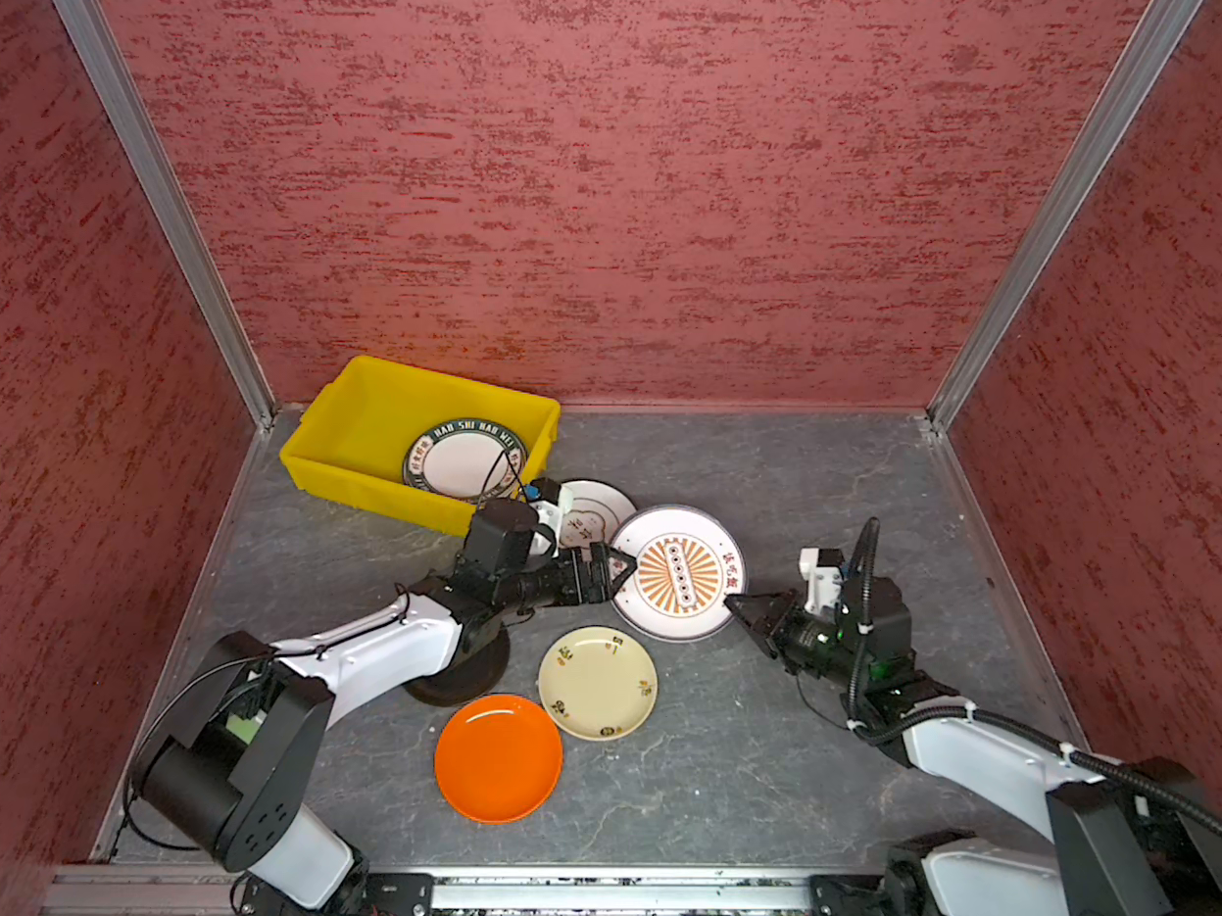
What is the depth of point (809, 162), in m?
0.936
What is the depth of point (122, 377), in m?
0.890
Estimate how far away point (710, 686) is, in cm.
92.9
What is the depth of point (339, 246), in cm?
103.4
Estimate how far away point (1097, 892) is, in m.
0.444
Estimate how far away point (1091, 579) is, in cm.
92.8
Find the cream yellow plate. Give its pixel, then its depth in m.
(597, 682), 0.917 m
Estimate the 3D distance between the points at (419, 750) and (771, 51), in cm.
93.3
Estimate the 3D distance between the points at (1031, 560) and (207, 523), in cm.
125.8
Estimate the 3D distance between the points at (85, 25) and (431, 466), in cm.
67.1
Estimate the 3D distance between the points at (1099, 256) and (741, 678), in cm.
72.6
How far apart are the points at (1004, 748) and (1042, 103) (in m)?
0.807
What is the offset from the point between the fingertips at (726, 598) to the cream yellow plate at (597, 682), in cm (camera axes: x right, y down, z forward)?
-15.9, 11.5, 3.6
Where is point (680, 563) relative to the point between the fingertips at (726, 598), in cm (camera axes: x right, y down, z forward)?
-5.3, -4.0, 2.5
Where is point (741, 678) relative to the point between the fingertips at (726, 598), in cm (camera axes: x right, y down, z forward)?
3.0, 11.4, 5.1
